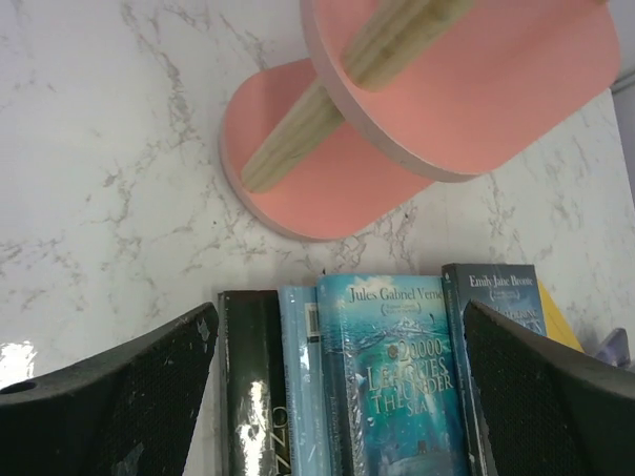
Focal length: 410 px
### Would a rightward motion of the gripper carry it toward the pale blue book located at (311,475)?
no

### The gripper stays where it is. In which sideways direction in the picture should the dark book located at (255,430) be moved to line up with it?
right

